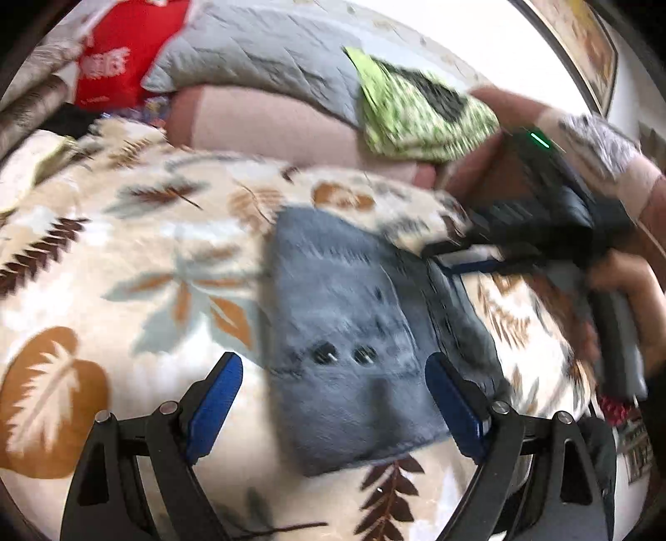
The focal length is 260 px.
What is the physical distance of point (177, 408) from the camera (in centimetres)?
6.7

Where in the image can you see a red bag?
[121, 62]

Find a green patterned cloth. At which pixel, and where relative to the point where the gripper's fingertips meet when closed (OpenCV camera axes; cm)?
[416, 116], offset (21.3, -46.0, 38.1)

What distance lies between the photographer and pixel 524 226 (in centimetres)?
13.2

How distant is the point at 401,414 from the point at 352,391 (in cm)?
3.1

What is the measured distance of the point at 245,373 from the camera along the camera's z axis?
6.62 inches

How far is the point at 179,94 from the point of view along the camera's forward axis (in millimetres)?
422

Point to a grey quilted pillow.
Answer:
[258, 54]

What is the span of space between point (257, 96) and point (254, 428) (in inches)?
26.08

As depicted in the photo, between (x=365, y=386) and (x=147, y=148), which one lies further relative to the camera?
(x=147, y=148)

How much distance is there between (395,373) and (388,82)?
687mm

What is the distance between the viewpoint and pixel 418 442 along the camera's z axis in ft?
0.383

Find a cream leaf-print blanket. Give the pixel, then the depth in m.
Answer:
(124, 249), 0.200 m

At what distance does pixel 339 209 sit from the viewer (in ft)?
1.356

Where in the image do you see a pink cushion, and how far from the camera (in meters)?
(266, 129), 0.523 meters

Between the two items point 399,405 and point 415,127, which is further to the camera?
point 415,127

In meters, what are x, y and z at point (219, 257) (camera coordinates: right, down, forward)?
(-0.114, -0.030, 0.243)

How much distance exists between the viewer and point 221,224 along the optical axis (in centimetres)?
28.3

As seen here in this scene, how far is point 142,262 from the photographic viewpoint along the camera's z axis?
0.654ft

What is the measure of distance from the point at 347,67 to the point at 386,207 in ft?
1.332

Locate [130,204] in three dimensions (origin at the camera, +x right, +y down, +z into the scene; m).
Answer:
(-0.267, -0.109, 0.251)

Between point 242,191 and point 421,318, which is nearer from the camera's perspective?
point 421,318
